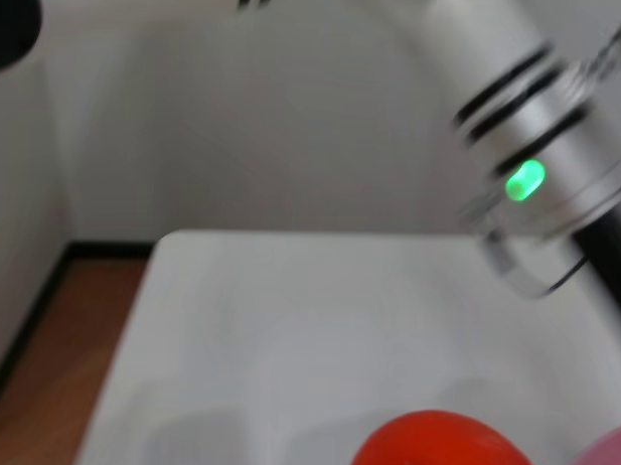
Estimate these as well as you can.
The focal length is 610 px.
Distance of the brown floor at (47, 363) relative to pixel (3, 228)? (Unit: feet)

~1.1 ft

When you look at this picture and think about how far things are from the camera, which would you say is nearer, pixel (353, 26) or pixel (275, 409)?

pixel (275, 409)

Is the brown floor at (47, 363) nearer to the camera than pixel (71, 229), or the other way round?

the brown floor at (47, 363)

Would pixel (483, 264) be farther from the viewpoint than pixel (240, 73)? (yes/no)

no

